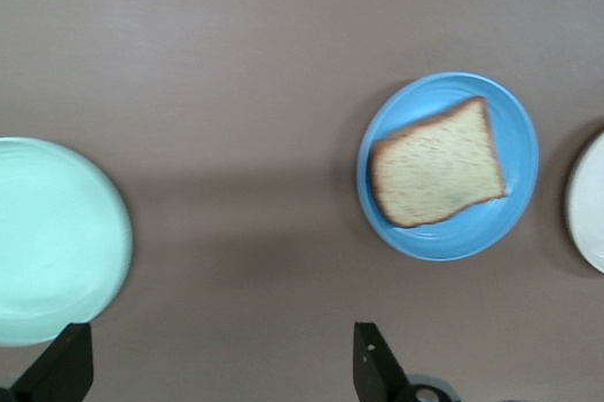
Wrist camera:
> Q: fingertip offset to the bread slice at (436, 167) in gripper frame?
Looks like 7.8 in to the right, 1.3 in up and 11.5 in forward.
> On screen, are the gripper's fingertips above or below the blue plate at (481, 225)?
The gripper's fingertips appear below the blue plate at (481, 225) in the photo.
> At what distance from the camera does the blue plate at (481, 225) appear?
18.9 in, roughly.
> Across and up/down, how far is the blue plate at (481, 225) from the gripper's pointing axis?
In the gripper's own frame, pointing the fingers straight at the blue plate at (481, 225) calls for a shift of 10.2 in to the right and 1.3 in down.
